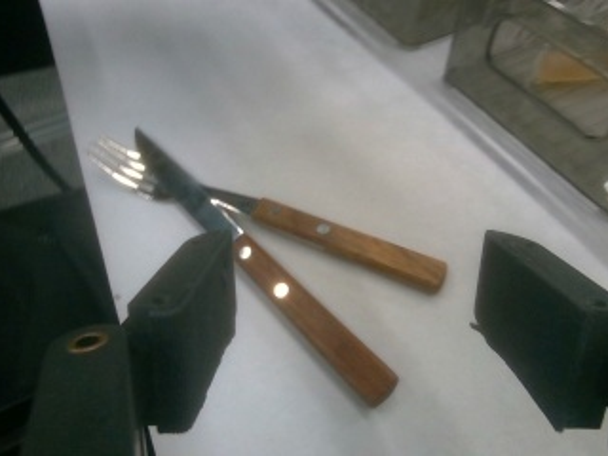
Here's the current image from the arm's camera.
Q: Which of the spot at pixel (x=120, y=179) and the knife at (x=297, y=304) is at the greater distance from the camera?
A: The spot at pixel (x=120, y=179).
Q: From the camera, how far is the fork at (x=278, y=215)?
A: 21.2 centimetres.
Q: Compare the depth of the spot at pixel (x=318, y=37) and the spot at pixel (x=171, y=325). Which is farther?
A: The spot at pixel (x=318, y=37).
Q: between the spot at pixel (x=517, y=430) and the spot at pixel (x=14, y=285) which is further from camera
A: The spot at pixel (x=14, y=285).
Q: between the spot at pixel (x=551, y=373) and the spot at pixel (x=358, y=268) which is further from camera
A: The spot at pixel (x=358, y=268).
Q: From the knife at (x=297, y=304), how far is the fork at (x=278, y=215)?
A: 5.2 centimetres.
Q: How far are the spot at pixel (x=551, y=373) and the spot at pixel (x=517, y=430) from each other?
A: 10.7 centimetres.
Q: how far is it the spot at pixel (x=120, y=179) to the spot at pixel (x=171, y=325)
A: 19.9 centimetres.
